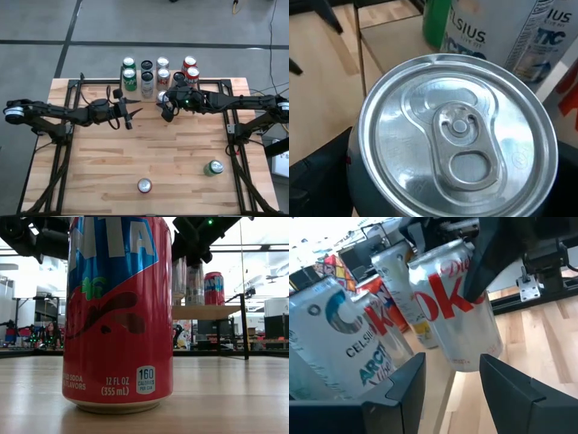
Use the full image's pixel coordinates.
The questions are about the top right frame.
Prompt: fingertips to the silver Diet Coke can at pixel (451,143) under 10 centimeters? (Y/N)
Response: Y

